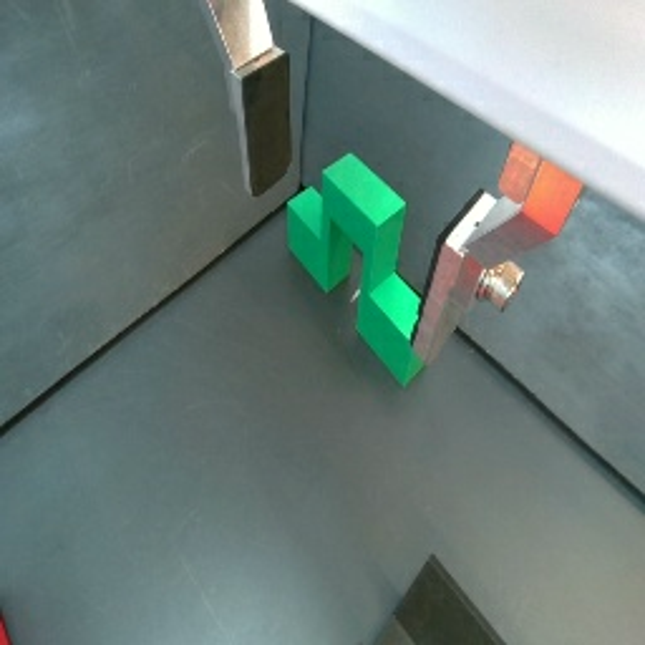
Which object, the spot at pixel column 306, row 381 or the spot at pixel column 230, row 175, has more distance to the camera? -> spot at pixel column 230, row 175
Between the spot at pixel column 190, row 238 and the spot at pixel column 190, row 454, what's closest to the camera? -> spot at pixel column 190, row 454
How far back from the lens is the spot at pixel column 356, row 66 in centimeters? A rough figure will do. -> 41
